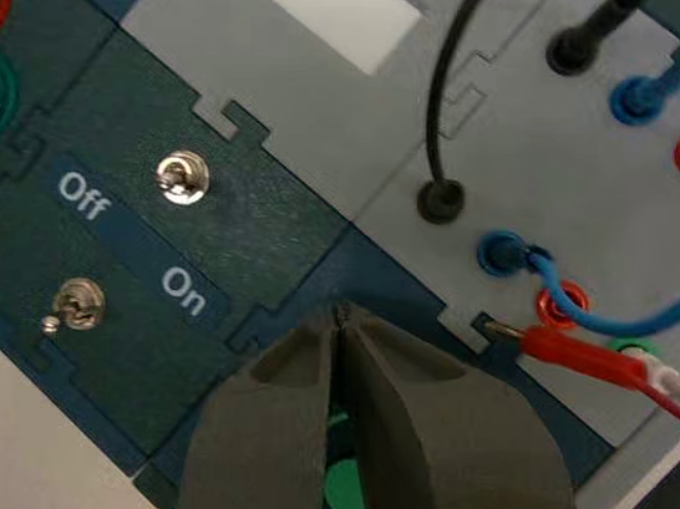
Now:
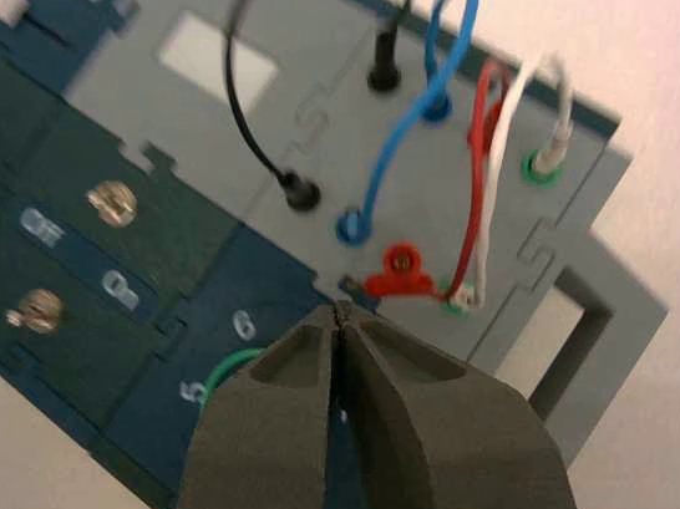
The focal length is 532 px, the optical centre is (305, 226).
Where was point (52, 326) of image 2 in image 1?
[92, 323]
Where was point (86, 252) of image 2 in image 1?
[141, 235]
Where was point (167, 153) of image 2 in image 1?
[259, 119]
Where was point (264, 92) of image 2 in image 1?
[398, 48]
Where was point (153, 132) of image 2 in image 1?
[241, 87]
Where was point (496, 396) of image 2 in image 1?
on the gripper
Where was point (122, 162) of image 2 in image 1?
[196, 122]
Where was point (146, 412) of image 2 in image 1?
hidden
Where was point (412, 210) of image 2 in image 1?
[584, 239]
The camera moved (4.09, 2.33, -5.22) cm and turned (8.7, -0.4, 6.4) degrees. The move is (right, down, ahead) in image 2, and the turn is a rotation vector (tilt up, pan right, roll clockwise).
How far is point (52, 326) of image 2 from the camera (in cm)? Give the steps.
Match in image 1: (92, 323)
Lens distortion: small
With the camera's turn undone = (92, 323) rotated by (-8.7, 0.4, -6.4) degrees = (104, 433)
Disparity in y = 433 − 326 = 107 px
Pixels from centre = 433 − 226 = 207 px
Depth = (focal length × move down − pixels from centre × move ahead) ÷ disparity = (532 × 2.33 − 207 × (-5.22)) ÷ 107 = (1239.56 − (-1080.54)) ÷ 107 = 2320.1 ÷ 107 = 21.7 cm
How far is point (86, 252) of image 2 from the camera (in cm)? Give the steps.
Match in image 1: (141, 235)
Lens distortion: small
With the camera's turn undone = (141, 235) rotated by (-8.7, 0.4, -6.4) degrees = (149, 335)
Disparity in y = 335 − 252 = 83 px
Pixels from centre = 335 − 226 = 109 px
Depth = (focal length × move down − pixels from centre × move ahead) ÷ disparity = (532 × 2.33 − 109 × (-5.22)) ÷ 83 = (1239.56 − (-568.98)) ÷ 83 = 1808.54 ÷ 83 = 21.8 cm
